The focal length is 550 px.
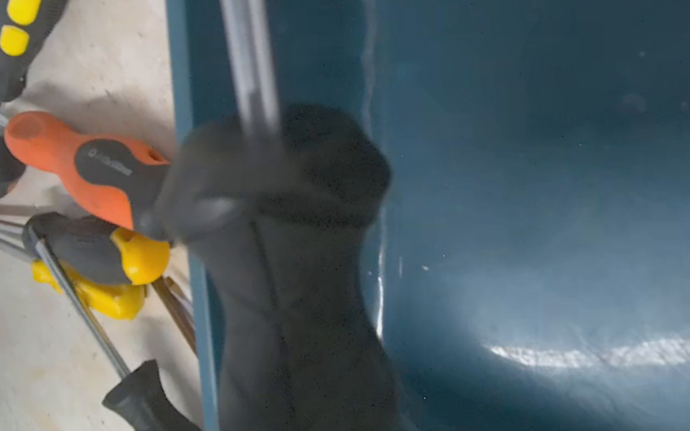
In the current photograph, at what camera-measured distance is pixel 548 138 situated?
0.447 ft

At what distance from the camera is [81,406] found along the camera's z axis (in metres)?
0.317

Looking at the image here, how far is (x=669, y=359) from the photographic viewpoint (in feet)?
0.465

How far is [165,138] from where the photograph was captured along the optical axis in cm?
21.4

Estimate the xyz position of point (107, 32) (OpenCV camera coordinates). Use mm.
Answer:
(-96, -69, 211)

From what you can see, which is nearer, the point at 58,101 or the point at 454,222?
the point at 454,222

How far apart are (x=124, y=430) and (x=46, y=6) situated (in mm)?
204

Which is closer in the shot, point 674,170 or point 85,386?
point 674,170

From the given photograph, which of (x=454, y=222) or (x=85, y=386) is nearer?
(x=454, y=222)

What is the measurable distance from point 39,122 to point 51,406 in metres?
0.185

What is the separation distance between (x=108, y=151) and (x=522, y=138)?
0.146 m

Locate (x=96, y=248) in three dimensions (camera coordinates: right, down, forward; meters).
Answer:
(-0.101, 0.011, 0.223)

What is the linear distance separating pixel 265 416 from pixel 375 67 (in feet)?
0.338

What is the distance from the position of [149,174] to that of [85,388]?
0.170 m

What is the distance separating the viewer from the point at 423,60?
0.144 metres

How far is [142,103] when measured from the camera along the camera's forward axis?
0.214 metres

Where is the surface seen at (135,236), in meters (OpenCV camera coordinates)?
(-0.080, 0.006, 0.210)

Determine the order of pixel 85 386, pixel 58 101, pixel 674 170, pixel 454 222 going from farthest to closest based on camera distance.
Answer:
pixel 85 386 → pixel 58 101 → pixel 454 222 → pixel 674 170

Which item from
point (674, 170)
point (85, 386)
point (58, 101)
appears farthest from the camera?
point (85, 386)

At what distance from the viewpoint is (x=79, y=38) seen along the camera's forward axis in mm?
220

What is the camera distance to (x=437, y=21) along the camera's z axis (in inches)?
5.43

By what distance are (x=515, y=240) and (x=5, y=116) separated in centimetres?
25.2

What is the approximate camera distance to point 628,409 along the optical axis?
0.493 feet
